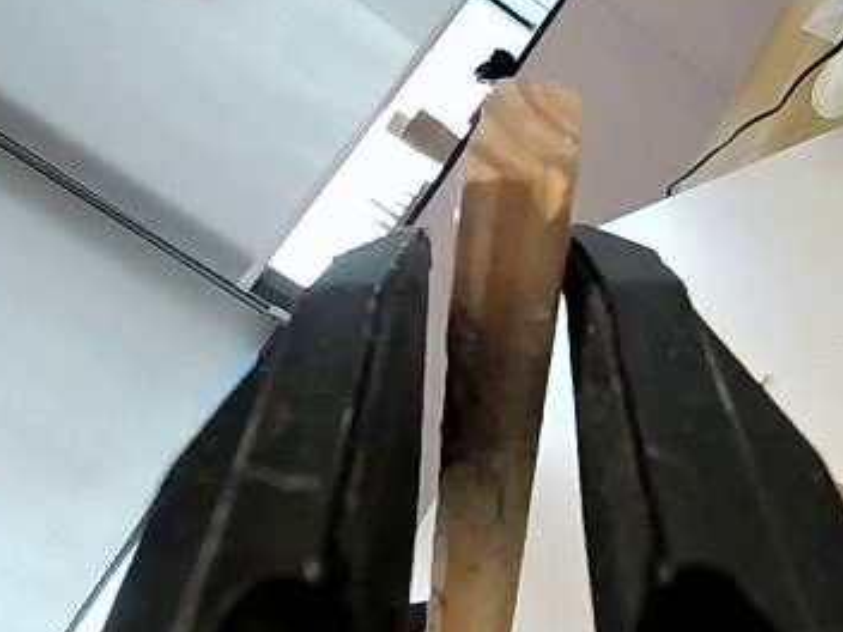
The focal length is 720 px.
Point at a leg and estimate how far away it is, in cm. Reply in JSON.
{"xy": [501, 247], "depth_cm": 8.5}
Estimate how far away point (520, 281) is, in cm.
8.6
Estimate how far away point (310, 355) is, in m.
0.07
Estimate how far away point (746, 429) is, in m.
0.06
